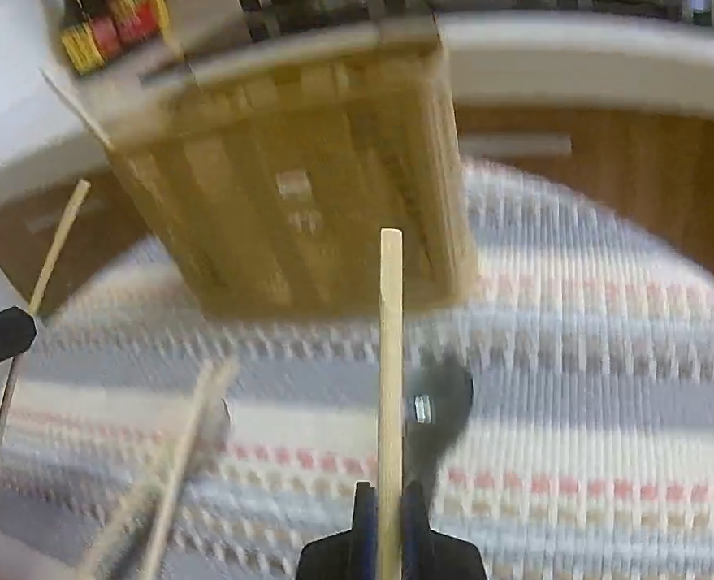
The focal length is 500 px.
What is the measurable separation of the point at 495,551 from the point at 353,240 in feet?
0.548

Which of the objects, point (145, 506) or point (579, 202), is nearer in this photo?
point (145, 506)

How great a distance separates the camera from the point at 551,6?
392 millimetres

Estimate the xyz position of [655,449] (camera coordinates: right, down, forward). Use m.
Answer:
(0.141, 0.070, 0.196)

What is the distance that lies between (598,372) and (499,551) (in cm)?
10.7

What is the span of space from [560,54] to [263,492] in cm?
35.1

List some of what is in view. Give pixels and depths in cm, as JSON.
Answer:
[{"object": "dark spoon", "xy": [433, 412], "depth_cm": 22.7}, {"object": "striped mat", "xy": [635, 421], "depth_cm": 20.9}, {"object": "basket", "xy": [303, 194], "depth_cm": 24.4}]

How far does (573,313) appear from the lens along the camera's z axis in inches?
10.37

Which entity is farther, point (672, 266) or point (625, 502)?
point (672, 266)

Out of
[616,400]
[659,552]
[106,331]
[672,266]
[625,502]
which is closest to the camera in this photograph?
[659,552]

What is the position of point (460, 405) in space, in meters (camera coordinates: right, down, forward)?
(0.049, 0.054, 0.228)

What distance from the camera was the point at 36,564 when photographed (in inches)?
9.13

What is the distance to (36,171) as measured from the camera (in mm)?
477

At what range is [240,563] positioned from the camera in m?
0.209

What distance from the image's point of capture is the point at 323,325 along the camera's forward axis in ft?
0.997

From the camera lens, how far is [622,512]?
18.0 cm

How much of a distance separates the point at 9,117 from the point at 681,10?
92.1 centimetres

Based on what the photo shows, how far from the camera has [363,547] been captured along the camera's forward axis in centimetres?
8.9
